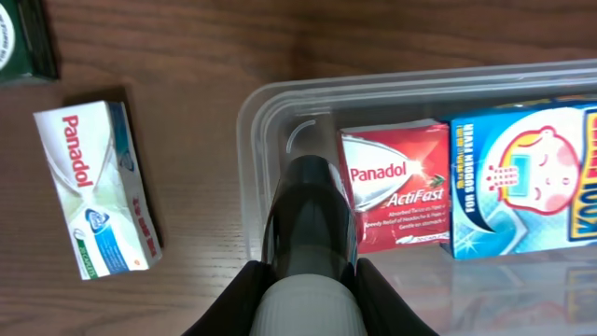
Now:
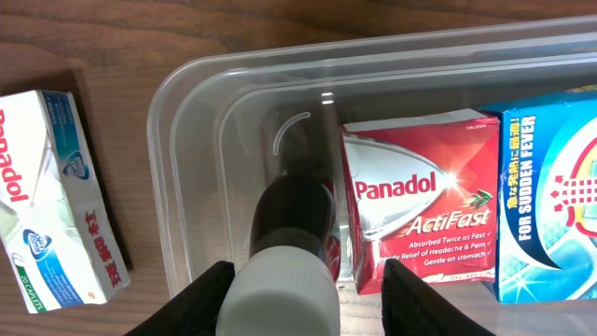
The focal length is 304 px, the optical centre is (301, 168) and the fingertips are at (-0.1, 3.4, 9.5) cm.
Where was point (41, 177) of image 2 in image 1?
[104, 167]
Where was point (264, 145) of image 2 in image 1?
[279, 144]
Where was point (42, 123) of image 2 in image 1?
[107, 126]
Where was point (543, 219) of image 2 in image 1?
[482, 196]
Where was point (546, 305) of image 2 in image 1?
[486, 260]
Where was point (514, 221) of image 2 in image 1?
[462, 198]
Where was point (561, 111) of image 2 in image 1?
[490, 120]
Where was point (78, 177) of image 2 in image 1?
[128, 169]
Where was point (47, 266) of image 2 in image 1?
[103, 238]
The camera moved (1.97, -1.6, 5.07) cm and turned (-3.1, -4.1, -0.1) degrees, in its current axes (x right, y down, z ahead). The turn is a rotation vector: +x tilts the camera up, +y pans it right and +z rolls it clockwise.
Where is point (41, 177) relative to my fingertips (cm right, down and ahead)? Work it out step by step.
Same point in image 1: (104, 167)
Lens distortion: small
With the camera's turn undone = (104, 167) rotated by (3.1, 4.1, 0.1) degrees = (133, 151)
Disparity in x = 133 − 41 = 92 px
Pixels from centre = 133 − 301 = -168 px
Depth = (focal length × move right − pixels from centre × move ahead) ÷ disparity = (304 × 1.97 − (-168) × 5.07) ÷ 92 = (598.88 − (-851.76)) ÷ 92 = 1450.64 ÷ 92 = 15.8 cm
Right of the camera ≈ -13.7 cm
Down from the camera ≈ 0.5 cm
From the fingertips = (right, down, depth) − fingertips = (-13.7, 0.5, 15.8) − (-0.1, 3.4, 9.5) = (-13.6, -2.9, 6.3) cm
If I closed now, would that point be between the fingertips? no
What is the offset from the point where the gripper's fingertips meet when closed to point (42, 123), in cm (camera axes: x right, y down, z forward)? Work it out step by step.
Same point in image 1: (107, 126)
Lens distortion: small
With the camera's turn undone = (107, 126) rotated by (3.1, 4.1, 0.1) degrees = (135, 111)
Disparity in x = 135 − 42 = 93 px
Pixels from centre = 135 − 301 = -166 px
Depth = (focal length × move right − pixels from centre × move ahead) ÷ disparity = (304 × 1.97 − (-166) × 5.07) ÷ 93 = (598.88 − (-841.62)) ÷ 93 = 1440.5 ÷ 93 = 15.5 cm
Right of the camera ≈ -13.4 cm
Down from the camera ≈ -2.3 cm
From the fingertips = (right, down, depth) − fingertips = (-13.4, -2.3, 15.5) − (-0.1, 3.4, 9.5) = (-13.3, -5.7, 6.0) cm
If I closed now, would that point be between the fingertips? no
